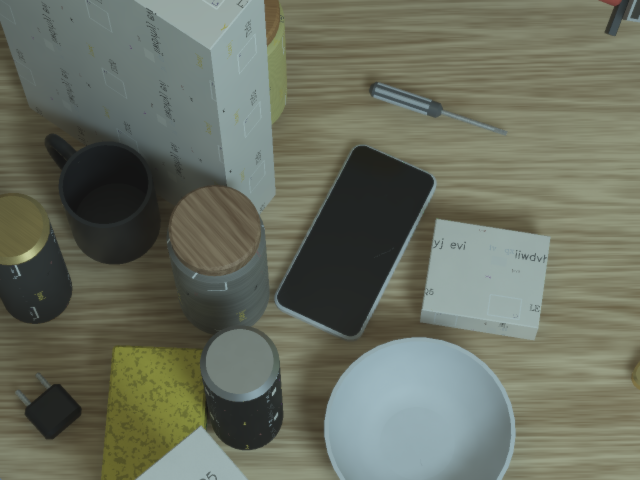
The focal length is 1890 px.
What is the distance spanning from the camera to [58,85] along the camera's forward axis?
4.495 feet

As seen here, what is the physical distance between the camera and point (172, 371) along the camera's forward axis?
1.36 metres

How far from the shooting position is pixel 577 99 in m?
1.47

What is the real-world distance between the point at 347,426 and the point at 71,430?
0.20m

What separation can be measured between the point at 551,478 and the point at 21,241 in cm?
41.4

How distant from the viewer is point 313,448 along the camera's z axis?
136.8 centimetres

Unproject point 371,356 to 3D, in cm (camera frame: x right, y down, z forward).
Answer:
(3.7, 8.3, 134.9)

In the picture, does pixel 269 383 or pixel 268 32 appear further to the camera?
pixel 268 32

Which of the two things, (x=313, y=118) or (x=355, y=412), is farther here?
(x=313, y=118)

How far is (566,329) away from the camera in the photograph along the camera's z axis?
140.0cm

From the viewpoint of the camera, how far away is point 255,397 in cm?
124.6

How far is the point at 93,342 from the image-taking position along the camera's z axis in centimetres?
139.7

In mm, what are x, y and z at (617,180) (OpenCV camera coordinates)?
(228, -46, 1444)

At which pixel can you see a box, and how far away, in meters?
(485, 279), 1.383 meters

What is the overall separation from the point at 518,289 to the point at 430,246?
0.08 m

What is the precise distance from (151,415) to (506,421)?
25.2cm

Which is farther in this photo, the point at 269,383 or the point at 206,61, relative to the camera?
the point at 269,383

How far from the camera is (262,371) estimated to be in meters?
1.25
